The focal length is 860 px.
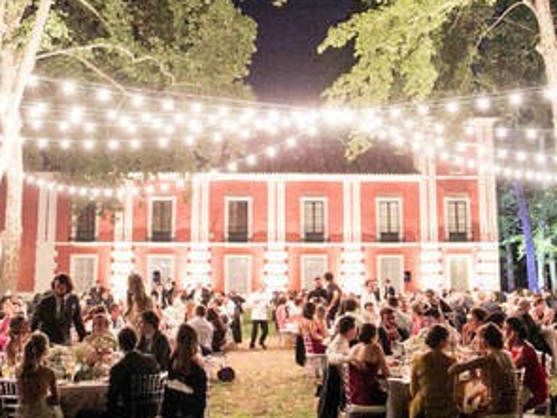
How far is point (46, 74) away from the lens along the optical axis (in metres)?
19.3

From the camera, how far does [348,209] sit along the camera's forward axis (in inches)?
1267

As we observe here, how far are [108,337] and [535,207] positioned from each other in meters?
32.1

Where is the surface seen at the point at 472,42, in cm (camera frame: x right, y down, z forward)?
(500, -427, 2175)

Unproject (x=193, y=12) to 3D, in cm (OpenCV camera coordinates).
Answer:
(-189, -436, 1870)

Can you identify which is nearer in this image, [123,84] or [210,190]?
[123,84]

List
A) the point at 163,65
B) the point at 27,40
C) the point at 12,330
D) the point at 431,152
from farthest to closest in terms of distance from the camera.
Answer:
the point at 431,152, the point at 163,65, the point at 27,40, the point at 12,330

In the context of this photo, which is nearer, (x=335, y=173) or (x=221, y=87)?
(x=221, y=87)

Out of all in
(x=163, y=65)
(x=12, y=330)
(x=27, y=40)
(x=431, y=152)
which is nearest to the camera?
(x=12, y=330)

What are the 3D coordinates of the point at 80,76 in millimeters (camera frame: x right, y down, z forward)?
(-4561, -3042, 19502)

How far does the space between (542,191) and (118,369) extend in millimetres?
32228

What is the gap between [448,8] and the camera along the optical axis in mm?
14263

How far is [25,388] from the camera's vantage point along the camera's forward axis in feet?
21.1

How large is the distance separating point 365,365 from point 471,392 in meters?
0.85

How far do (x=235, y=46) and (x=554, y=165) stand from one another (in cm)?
1980

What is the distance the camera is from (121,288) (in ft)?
106

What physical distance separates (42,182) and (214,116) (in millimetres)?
9938

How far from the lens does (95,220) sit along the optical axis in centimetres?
3252

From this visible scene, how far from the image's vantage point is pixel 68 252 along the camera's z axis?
32.5 meters

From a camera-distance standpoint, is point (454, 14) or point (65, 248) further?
point (65, 248)

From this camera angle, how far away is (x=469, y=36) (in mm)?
21863

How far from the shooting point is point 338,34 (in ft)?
47.5

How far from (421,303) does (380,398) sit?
24.9 feet
